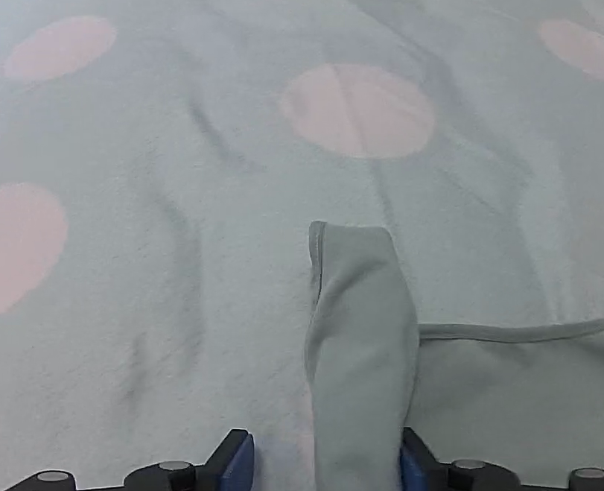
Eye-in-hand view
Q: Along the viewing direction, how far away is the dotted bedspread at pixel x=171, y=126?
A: 25.5 centimeters, roughly.
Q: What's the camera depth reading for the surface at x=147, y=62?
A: About 28.8 centimeters from the camera.
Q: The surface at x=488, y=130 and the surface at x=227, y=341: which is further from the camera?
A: The more distant is the surface at x=488, y=130.
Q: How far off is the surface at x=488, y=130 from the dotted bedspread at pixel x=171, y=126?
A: Approximately 15.2 centimeters.
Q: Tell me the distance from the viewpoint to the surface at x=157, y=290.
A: The camera is 20.1 centimeters from the surface at x=157, y=290.
